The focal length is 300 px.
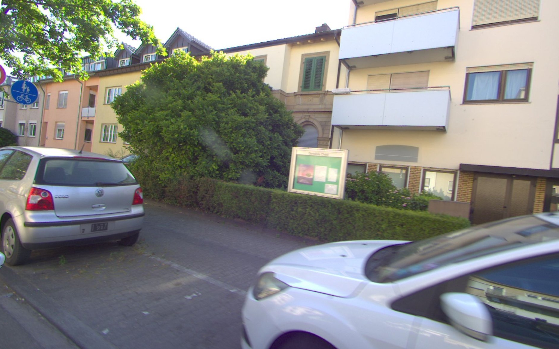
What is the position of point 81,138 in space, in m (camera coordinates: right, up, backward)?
(-18.18, 3.18, -27.37)

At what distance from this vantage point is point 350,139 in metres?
13.5

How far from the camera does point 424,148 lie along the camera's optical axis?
1181 centimetres

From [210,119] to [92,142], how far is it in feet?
75.4

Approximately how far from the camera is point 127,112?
30.3 ft

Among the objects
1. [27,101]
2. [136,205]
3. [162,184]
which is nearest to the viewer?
[136,205]

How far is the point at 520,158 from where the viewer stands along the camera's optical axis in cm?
1017

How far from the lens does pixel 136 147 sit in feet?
30.9

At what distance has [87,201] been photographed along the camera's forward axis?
12.9 feet

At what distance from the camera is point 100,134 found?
82.6 ft

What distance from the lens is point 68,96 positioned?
28.8 metres

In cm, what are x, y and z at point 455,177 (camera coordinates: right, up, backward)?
(679, -13, -1130)

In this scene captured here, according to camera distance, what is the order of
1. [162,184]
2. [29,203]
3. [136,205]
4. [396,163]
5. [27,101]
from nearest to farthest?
[29,203] → [136,205] → [27,101] → [162,184] → [396,163]

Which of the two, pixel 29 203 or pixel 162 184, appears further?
pixel 162 184

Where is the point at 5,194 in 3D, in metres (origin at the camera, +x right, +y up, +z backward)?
(-3.50, -0.25, -3.80)

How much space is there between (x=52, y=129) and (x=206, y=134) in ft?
102

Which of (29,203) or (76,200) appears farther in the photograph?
(76,200)

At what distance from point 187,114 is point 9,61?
10.00m

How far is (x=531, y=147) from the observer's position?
10.0 metres

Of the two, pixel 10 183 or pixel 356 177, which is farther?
pixel 356 177

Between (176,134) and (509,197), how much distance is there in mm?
11180

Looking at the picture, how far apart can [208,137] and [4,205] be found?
4.73 meters

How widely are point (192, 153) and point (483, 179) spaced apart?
1020 centimetres
